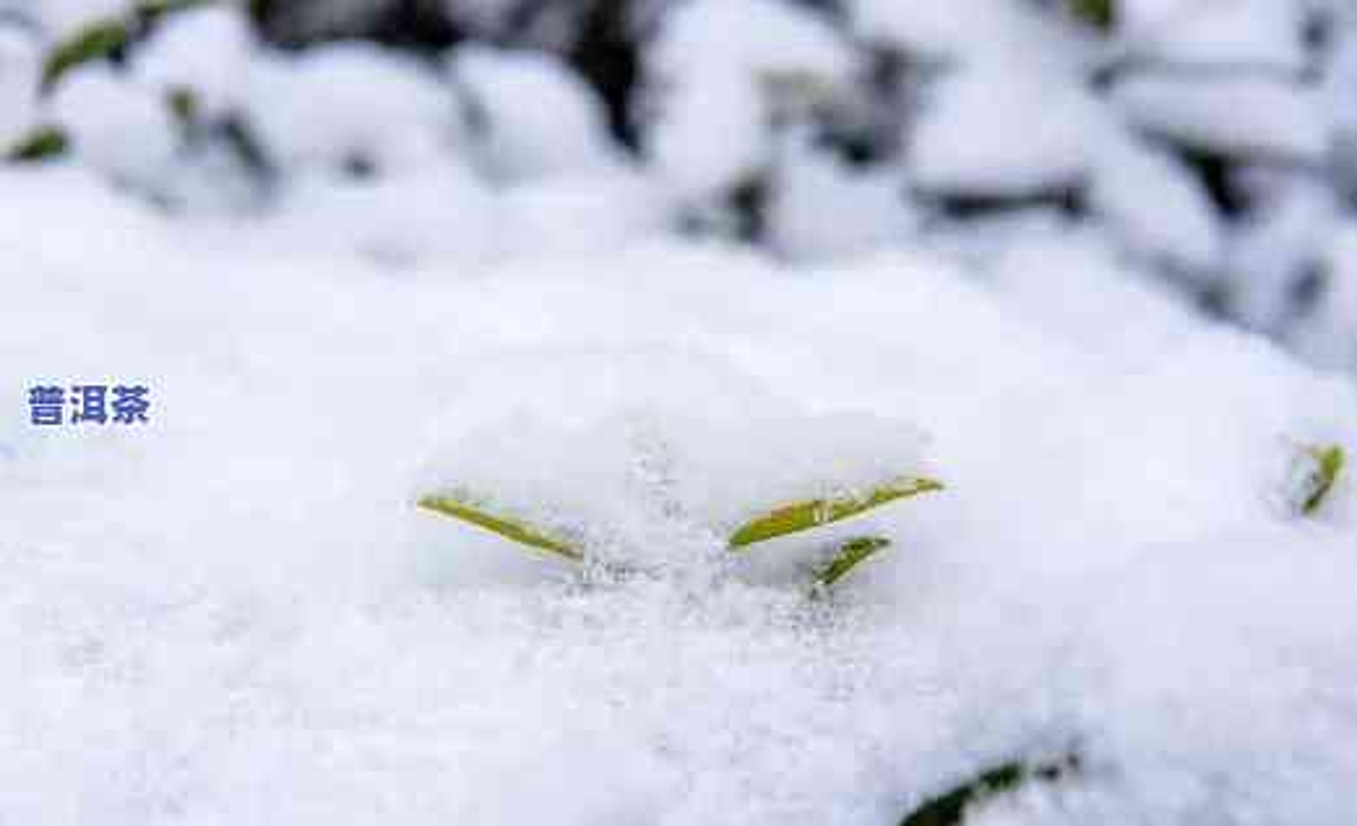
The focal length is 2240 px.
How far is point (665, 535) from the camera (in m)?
0.330
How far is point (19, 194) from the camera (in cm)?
47.7
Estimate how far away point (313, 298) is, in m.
0.457
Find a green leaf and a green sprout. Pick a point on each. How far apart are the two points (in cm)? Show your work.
Green leaf: at (826, 512), depth ≈ 32.5 cm
Green sprout: at (738, 540), depth ≈ 32.5 cm
Offset in the image plane ≈ 1.3 cm
Depth offset = 32.5 − 32.5 = 0.0 cm
Distance = √(offset in the image plane² + depth offset²) = √(1.3² + 0.0²) = 1.3 cm
